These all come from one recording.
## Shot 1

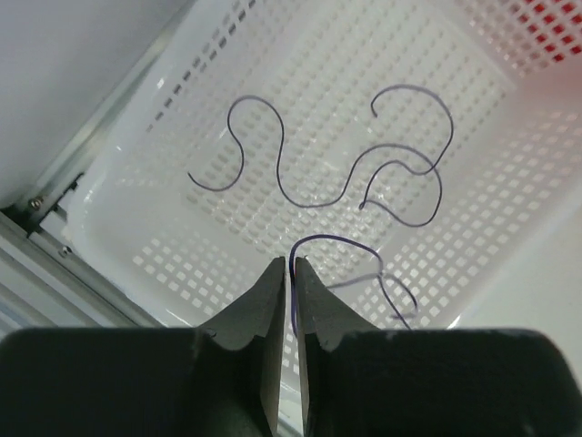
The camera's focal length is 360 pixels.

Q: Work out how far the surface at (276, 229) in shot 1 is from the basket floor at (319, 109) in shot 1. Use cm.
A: 12 cm
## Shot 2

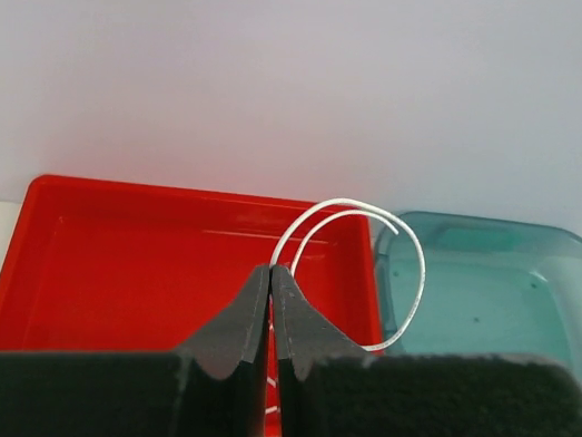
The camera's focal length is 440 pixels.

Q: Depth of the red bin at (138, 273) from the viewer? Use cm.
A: 56 cm
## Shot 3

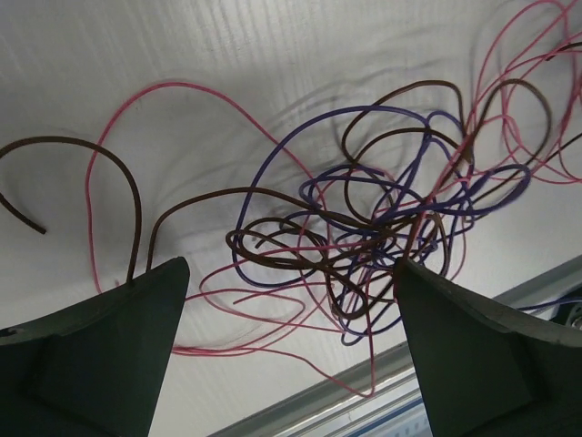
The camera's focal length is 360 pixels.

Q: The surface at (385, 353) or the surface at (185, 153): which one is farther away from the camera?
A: the surface at (385, 353)
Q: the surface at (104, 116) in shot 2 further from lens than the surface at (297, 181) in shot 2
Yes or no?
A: no
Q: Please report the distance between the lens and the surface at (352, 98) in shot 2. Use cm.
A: 44 cm
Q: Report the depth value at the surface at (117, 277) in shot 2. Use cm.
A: 55 cm
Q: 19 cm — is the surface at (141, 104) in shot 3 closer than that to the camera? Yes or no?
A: yes
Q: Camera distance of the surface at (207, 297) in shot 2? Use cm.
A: 56 cm
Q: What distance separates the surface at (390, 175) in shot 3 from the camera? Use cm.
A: 17 cm
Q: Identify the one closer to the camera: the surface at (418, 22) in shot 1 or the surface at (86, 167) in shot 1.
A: the surface at (418, 22) in shot 1
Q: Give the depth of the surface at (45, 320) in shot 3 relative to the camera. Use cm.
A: 8 cm
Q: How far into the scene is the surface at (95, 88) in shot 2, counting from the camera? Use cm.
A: 41 cm
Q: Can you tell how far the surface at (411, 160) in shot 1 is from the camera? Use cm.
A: 32 cm
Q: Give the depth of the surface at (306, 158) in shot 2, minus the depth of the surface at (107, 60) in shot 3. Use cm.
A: 41 cm
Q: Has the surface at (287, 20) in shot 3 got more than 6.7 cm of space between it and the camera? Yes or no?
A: yes
